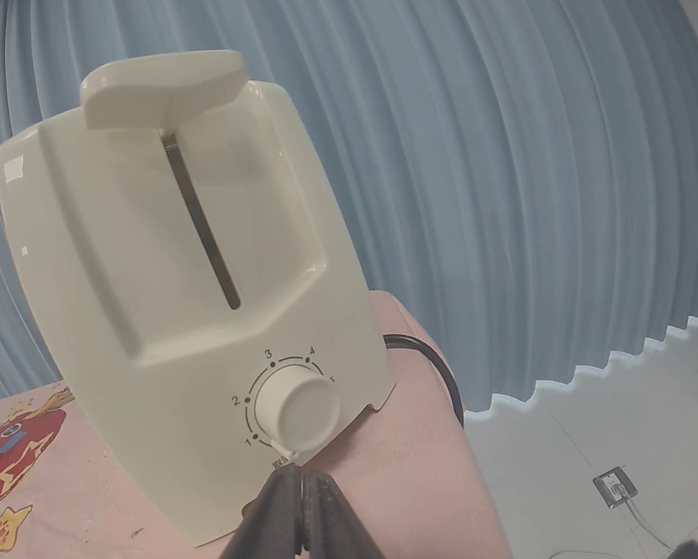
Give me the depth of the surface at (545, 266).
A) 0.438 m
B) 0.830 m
B)
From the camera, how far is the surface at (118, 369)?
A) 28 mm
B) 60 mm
B)
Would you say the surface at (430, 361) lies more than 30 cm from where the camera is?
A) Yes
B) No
B)
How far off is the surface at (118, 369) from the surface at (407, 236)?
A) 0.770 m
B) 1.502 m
A)
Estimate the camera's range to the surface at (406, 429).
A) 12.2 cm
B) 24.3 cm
A)
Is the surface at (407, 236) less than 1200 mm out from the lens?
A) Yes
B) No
A)
